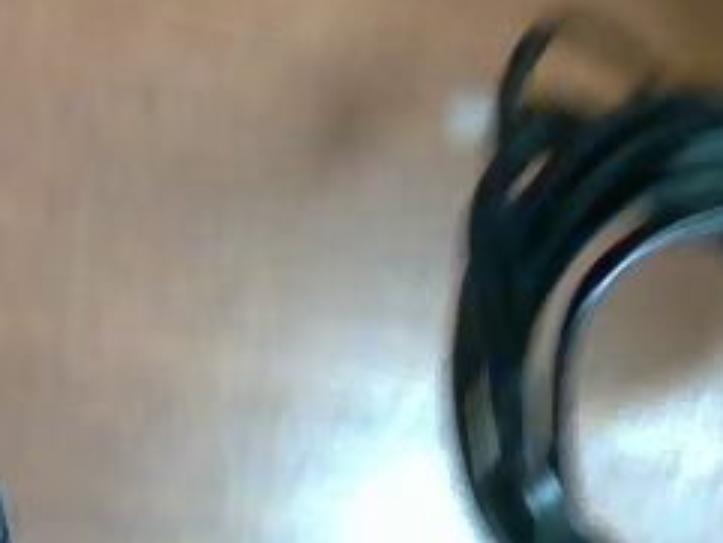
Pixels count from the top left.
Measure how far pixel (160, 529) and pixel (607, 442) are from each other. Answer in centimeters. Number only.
12.4
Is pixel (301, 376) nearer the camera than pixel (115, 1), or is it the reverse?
pixel (115, 1)
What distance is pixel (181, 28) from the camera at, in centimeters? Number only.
21.1
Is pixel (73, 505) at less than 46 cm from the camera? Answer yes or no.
Yes
